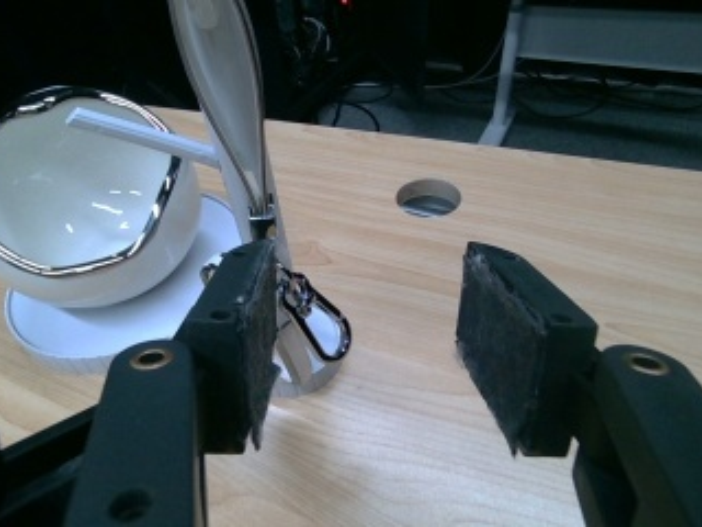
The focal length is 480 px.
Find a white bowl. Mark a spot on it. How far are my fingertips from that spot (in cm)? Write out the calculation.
Where the fingertips would meet: at (368, 291), depth ~ 11.2 cm
White bowl: at (80, 203), depth ~ 32.8 cm
Ahead = object depth - fingertip depth = 32.8 - 11.2 = 21.6 cm
Right of the fingertips ~ -18.2 cm
Down from the fingertips ~ -4.8 cm
Straight-line distance = sqrt(ahead**2 + right**2 + down**2) = sqrt(21.6**2 + (-18.2)**2 + (-4.8)**2) = 28.7 cm
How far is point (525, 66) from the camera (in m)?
1.844
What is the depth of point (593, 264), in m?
0.304
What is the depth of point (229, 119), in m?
0.159
